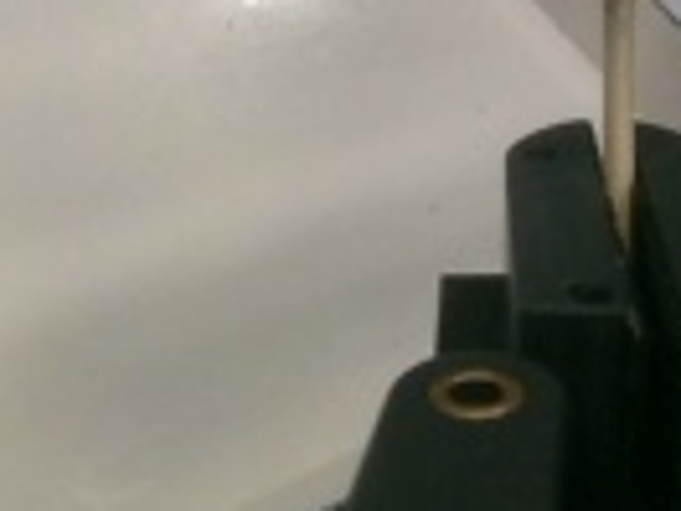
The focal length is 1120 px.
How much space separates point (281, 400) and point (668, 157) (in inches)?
3.21

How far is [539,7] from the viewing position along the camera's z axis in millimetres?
227

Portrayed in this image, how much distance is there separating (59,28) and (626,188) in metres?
0.13

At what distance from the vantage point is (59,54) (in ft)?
0.65

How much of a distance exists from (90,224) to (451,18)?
0.09 m

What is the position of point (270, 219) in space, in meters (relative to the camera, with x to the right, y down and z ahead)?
(-0.010, -0.006, 0.182)

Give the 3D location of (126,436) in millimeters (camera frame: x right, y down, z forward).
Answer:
(-27, 24, 156)

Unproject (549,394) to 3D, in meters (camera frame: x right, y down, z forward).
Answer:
(0.013, 0.009, 0.071)

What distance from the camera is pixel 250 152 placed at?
0.622ft

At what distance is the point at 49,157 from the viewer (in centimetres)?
18.3

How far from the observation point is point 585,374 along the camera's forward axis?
77 mm

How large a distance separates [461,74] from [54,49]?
7.3 cm

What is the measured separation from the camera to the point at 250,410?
6.34 inches

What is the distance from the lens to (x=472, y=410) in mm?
71

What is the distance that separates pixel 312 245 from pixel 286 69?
4.0cm

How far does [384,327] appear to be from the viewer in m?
0.17

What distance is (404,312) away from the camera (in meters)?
0.17
